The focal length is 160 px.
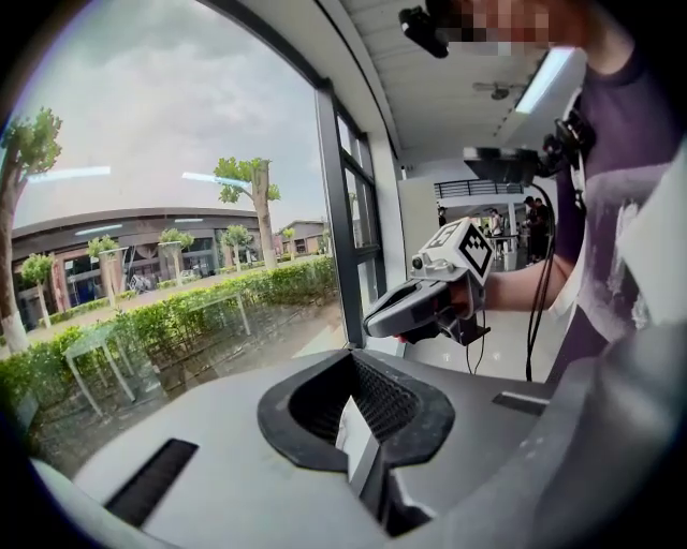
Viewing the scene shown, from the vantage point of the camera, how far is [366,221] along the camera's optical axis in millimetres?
1494

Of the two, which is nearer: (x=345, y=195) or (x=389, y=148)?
(x=345, y=195)

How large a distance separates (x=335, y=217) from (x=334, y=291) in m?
0.457

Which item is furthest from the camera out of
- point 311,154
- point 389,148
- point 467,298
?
point 389,148

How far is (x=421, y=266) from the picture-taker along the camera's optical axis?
0.709 ft

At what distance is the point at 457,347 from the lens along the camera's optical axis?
1.287m

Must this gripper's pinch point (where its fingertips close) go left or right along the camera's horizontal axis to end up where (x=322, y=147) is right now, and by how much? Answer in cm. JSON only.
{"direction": "left", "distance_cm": 15.1}

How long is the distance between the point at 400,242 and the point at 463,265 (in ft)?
5.119

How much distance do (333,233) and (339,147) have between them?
1.736 ft

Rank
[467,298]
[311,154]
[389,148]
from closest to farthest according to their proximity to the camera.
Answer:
[467,298], [311,154], [389,148]

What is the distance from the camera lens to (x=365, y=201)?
57.67 inches

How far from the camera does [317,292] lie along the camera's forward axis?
90.5 cm

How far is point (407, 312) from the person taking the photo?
0.535ft

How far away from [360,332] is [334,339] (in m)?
0.176

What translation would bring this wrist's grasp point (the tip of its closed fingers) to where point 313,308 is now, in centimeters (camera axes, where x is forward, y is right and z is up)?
(77.4, -18.7, -14.1)

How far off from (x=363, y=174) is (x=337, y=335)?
4.347 feet

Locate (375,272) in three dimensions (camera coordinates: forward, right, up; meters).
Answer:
(1.749, 0.317, 0.008)

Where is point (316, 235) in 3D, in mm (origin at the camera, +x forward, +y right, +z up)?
(893, -169, 217)

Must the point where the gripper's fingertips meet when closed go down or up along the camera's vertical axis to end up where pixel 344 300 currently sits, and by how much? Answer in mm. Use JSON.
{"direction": "down", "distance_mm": 120}

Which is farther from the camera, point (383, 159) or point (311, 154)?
point (383, 159)

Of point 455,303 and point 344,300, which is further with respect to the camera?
point 344,300

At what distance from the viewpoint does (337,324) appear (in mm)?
1059

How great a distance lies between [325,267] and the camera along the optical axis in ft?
3.162

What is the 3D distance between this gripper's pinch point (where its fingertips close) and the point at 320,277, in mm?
833

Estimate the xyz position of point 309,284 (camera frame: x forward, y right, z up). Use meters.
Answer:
(0.860, -0.196, -0.060)

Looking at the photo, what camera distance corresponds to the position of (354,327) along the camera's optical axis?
3.404 ft

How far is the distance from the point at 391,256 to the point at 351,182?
2.819 ft
